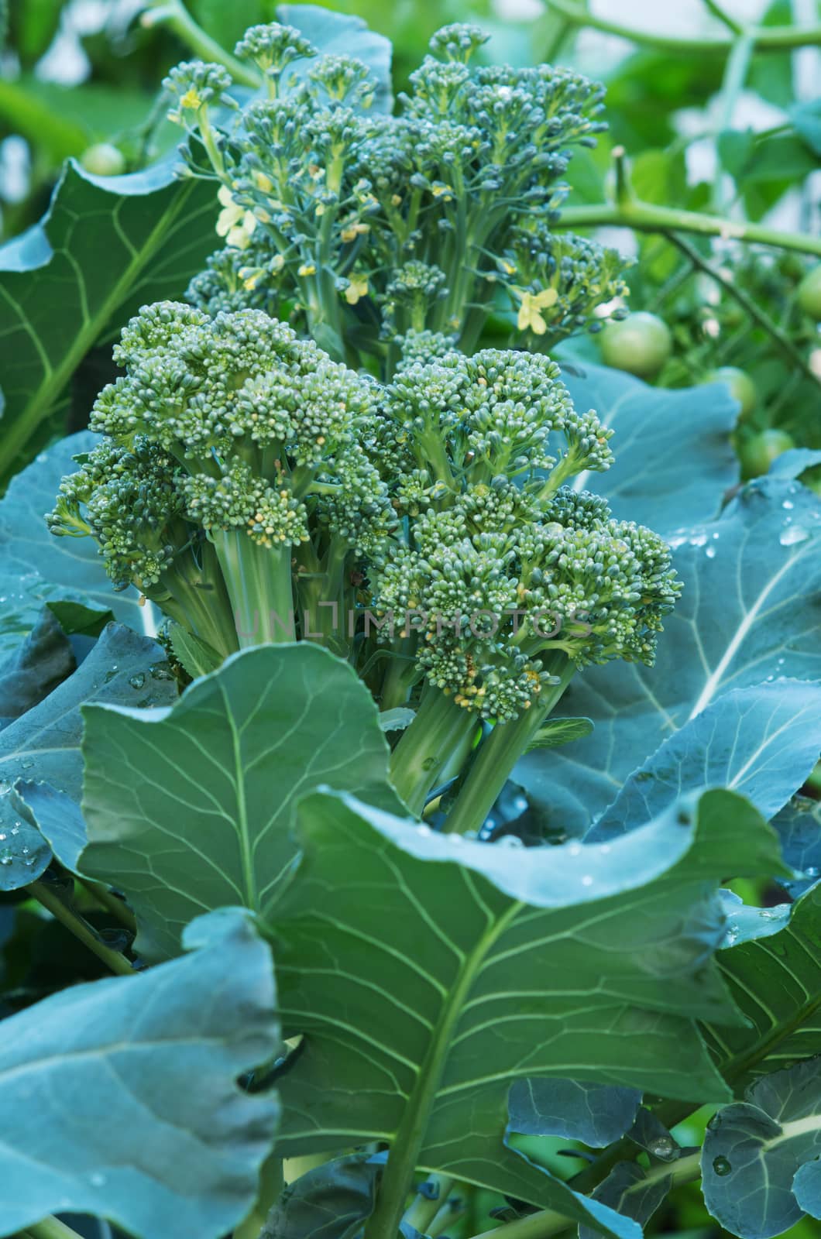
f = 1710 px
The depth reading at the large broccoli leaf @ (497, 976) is 0.362 m.
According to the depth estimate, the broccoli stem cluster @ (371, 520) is 0.410 m from the camera.
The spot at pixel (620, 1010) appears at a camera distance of 0.369 m.
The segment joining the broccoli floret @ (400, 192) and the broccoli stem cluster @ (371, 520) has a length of 0.109 m.
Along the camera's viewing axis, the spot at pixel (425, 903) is 0.348 m out.
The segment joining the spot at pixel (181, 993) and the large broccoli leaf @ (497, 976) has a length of 0.069 m.
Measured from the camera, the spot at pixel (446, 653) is 0.405 m away.
